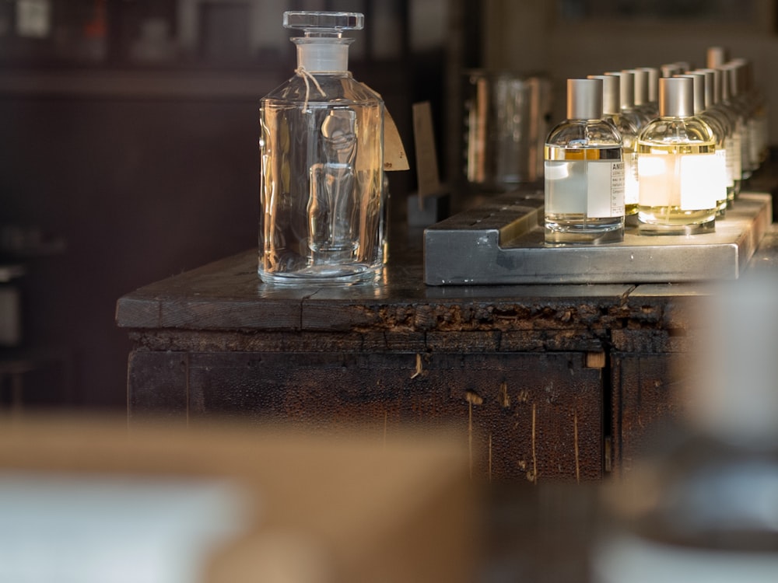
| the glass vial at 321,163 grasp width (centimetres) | 8.1 |
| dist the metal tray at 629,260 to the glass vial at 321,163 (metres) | 0.217 |
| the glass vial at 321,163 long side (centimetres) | 18.4 |
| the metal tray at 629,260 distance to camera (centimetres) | 122.3 |
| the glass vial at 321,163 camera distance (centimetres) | 125.5 |
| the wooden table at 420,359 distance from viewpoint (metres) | 1.198 |
